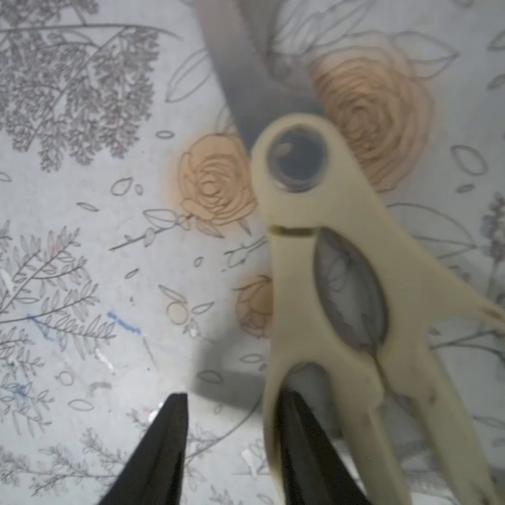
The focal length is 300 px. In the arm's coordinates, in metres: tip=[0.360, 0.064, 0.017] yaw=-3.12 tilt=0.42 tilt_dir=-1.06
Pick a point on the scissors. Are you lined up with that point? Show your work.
Scissors: pixel (312, 187)
Spot straight below the gripper: (238, 398)
Gap right in the picture ≈ 0.021 m
Gap up in the picture ≈ 0.065 m
Picture right, in the arm's axes = (cos(yaw), sin(yaw)) = (cos(-3.12), sin(-3.12)) = (-1.000, -0.022)
Picture up, in the arm's axes = (-sin(yaw), cos(yaw)) = (0.022, -1.000)
Move = gap right × picture right + gap up × picture up = 0.021 × (-1.000, -0.022) + 0.065 × (0.022, -1.000) = (-0.020, -0.065) m
Target = tip + move = (0.360, 0.064) + (-0.020, -0.065) = (0.340, -0.001) m
Length of the move = √((-0.020)² + (-0.065)²) = 0.068 m
Lined up (within 0.02 m)? 0.068 ≥ 0.02, so no
